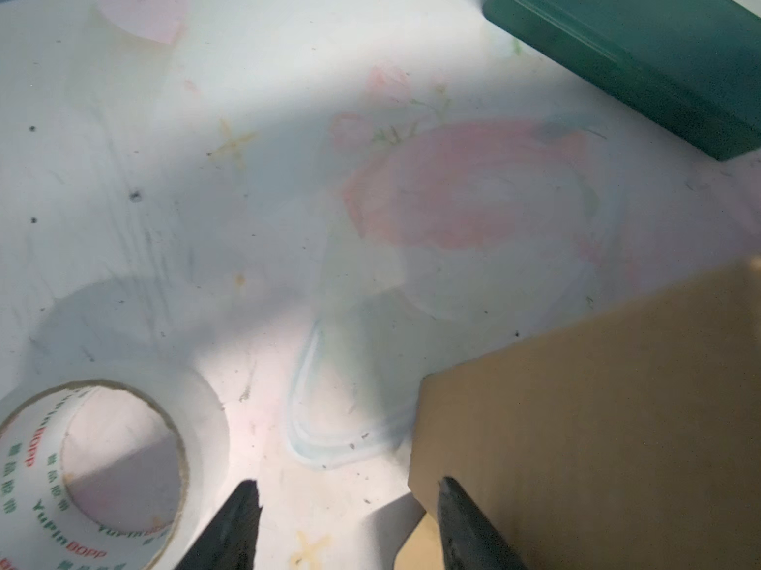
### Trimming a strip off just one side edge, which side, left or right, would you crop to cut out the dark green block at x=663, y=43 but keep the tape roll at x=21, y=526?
Right.

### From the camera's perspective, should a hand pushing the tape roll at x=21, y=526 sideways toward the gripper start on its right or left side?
Left.

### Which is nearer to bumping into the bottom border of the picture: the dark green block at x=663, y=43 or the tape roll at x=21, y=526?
The tape roll.

